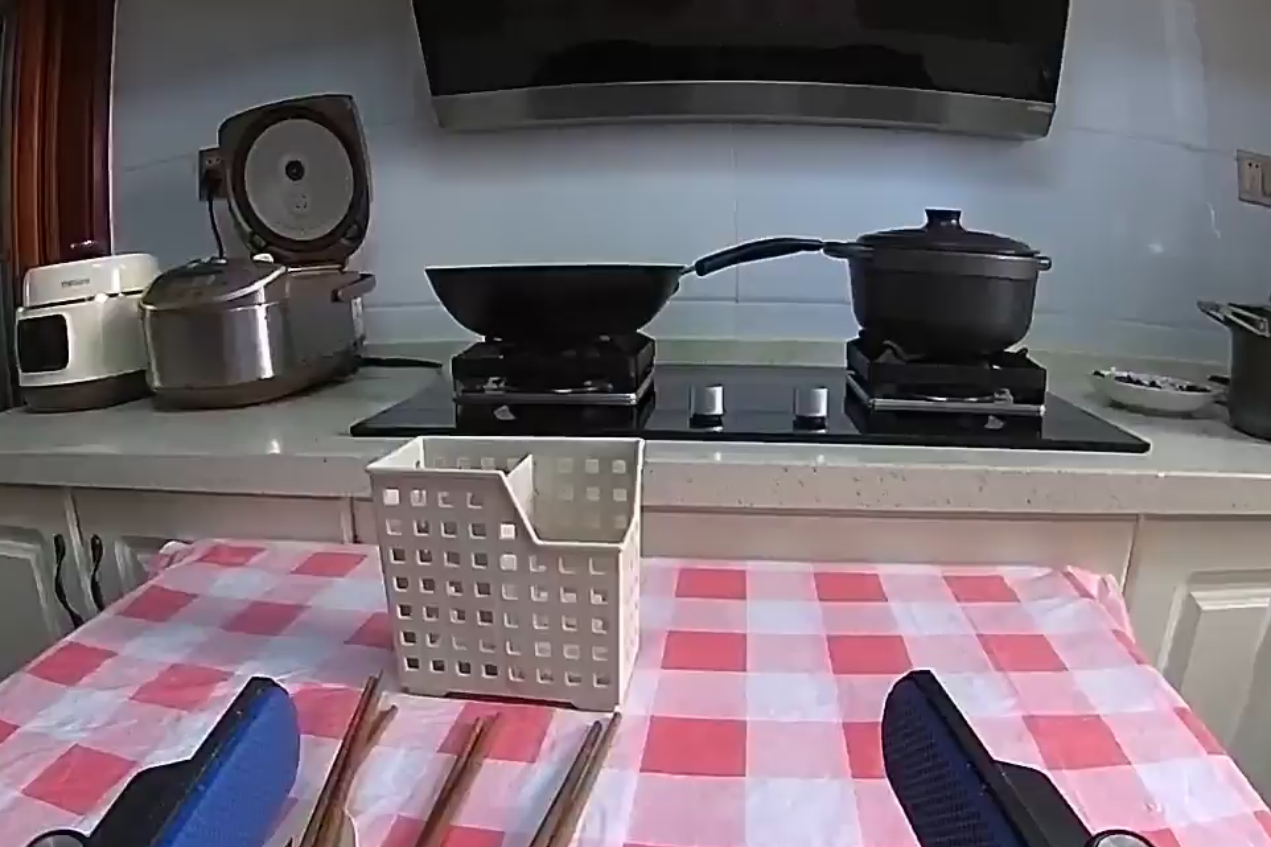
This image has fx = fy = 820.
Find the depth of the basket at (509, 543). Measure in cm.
45.0 centimeters
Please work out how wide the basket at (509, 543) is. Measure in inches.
5.9 inches
